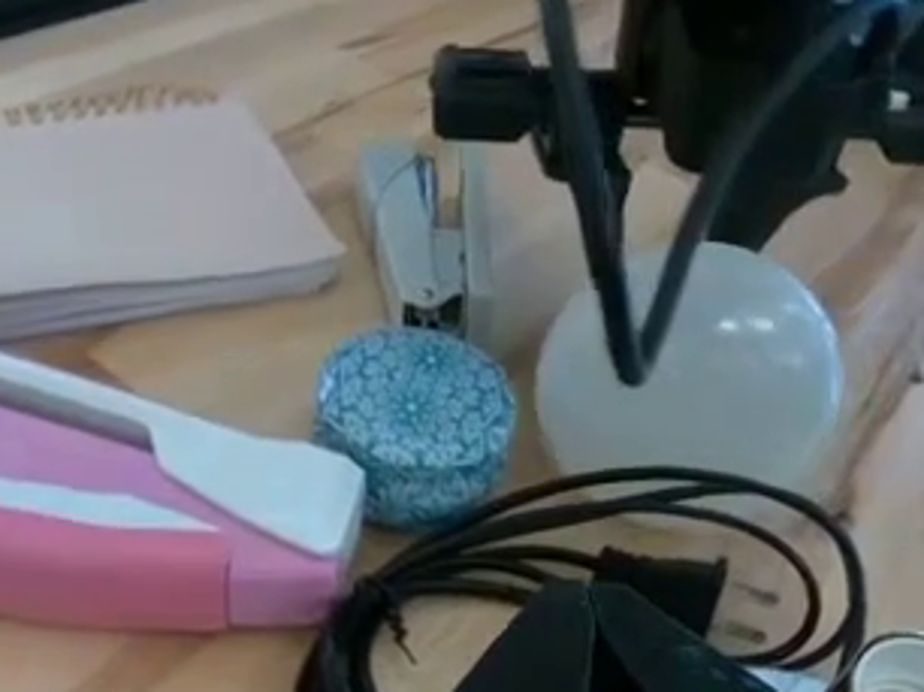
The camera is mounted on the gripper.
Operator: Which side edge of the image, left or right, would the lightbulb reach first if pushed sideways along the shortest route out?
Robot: right
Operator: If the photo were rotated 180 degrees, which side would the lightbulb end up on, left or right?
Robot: left
